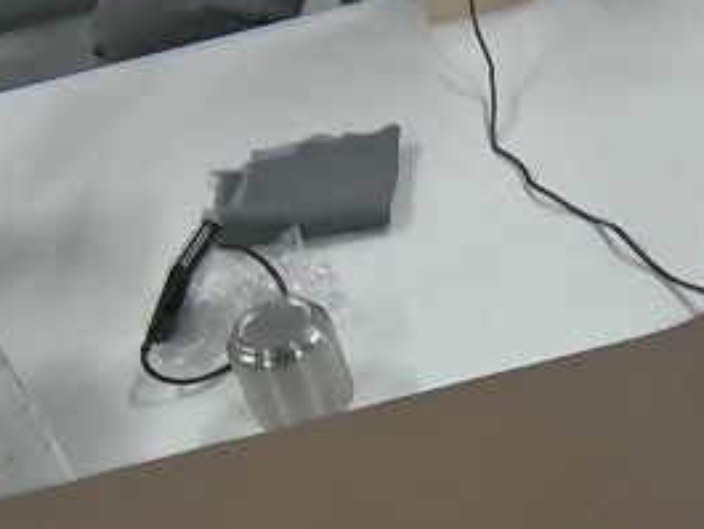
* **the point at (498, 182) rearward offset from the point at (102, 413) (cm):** 10.6
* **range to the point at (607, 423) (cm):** 44.3
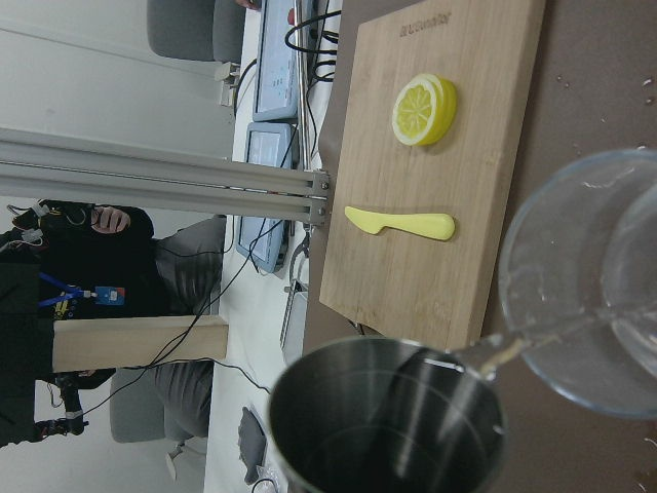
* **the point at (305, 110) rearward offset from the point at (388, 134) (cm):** 32.8
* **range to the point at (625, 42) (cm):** 30.0
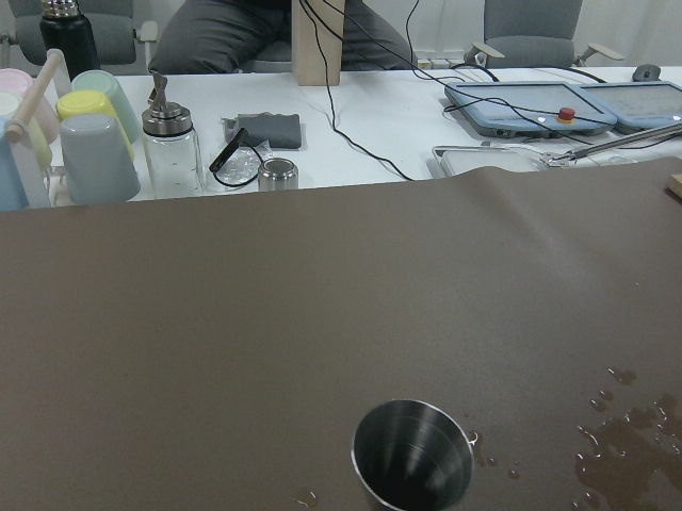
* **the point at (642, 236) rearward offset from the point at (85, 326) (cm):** 18.9
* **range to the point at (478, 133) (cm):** 78.0
